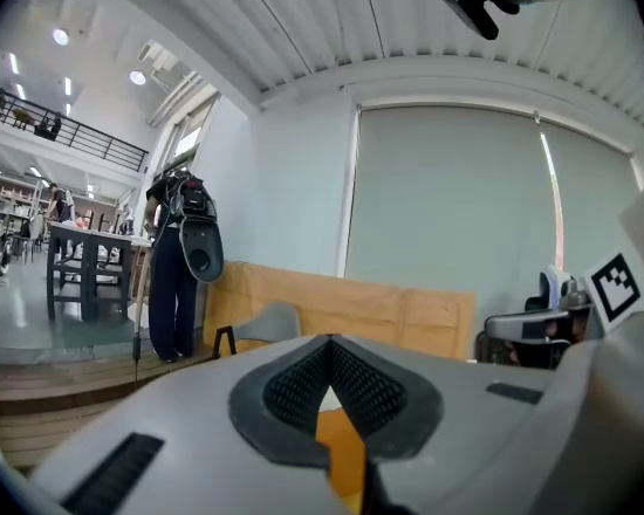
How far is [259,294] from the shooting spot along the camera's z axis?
1.256m

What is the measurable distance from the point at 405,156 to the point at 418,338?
4.169ft

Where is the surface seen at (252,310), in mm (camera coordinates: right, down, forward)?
(-524, 406, 1267)

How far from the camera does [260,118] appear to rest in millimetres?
1563

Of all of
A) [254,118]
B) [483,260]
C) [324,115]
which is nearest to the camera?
[483,260]

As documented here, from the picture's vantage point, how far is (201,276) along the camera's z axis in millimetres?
1035

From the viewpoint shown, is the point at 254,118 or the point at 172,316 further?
the point at 254,118

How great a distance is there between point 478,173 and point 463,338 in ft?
3.716

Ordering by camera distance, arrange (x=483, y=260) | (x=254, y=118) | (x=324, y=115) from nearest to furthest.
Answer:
(x=483, y=260)
(x=324, y=115)
(x=254, y=118)

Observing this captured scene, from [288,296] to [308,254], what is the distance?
31.6 centimetres

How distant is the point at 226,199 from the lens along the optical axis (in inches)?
62.91

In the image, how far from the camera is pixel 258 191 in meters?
1.440

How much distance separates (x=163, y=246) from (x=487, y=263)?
212.1 cm

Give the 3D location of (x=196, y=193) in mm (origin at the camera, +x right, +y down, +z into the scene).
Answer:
(-917, -451, 1079)

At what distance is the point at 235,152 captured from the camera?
5.364 ft

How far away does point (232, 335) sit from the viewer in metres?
0.994

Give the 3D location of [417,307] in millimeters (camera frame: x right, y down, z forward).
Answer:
(522, 280, 888)

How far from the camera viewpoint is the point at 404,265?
1.120 metres

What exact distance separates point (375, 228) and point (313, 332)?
822 mm

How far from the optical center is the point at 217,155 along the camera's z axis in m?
1.779

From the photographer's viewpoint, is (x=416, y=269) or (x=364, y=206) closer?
(x=416, y=269)

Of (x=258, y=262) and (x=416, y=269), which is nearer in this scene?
(x=416, y=269)

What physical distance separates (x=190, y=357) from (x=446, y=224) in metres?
2.138
